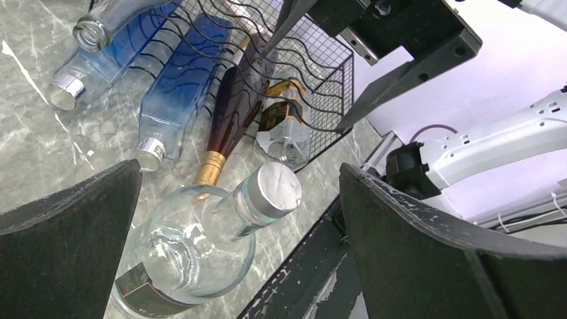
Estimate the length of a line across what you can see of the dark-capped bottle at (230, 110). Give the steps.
Real size: about 5.8 cm
Edge pixels: (215, 105), (253, 119)
Size in pixels = sqrt((253 - 215)^2 + (119 - 105)^2) = 40 px
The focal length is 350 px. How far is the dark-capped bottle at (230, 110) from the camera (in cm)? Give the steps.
Depth = focal length * real size / size in pixels = 350 * 5.8 / 40 = 50.8 cm
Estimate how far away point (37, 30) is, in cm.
45.2
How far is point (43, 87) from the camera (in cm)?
41.4
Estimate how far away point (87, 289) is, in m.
0.10
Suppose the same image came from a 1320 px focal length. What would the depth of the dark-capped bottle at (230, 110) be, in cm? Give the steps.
Depth = focal length * real size / size in pixels = 1320 * 5.8 / 40 = 191.4 cm
